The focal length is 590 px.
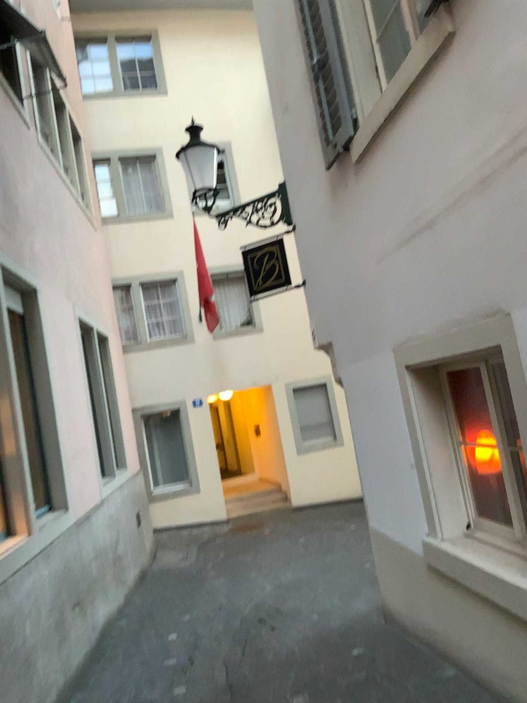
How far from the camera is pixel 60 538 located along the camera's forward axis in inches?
185

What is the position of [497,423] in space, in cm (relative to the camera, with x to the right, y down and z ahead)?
(107, 36, 268)

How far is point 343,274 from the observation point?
4.34 m

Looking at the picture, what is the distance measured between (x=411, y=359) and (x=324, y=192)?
5.56ft

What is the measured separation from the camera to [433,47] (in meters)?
2.60

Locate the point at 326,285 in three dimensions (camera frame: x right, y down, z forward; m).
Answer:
(0.53, -0.48, 4.84)

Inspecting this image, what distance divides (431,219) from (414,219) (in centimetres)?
18

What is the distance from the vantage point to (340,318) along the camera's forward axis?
4.58 metres

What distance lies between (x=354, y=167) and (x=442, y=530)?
7.53 feet

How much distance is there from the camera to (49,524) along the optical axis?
4.73m

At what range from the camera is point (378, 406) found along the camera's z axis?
155 inches

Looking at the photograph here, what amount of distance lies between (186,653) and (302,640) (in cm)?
99

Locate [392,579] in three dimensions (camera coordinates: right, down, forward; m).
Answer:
(0.94, 1.69, 4.23)

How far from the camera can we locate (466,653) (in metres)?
3.23

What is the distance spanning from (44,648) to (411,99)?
13.6 feet

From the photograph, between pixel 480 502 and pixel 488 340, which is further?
pixel 480 502

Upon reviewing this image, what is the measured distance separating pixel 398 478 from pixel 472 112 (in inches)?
92.3

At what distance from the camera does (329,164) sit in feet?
13.3

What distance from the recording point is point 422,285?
3061 millimetres
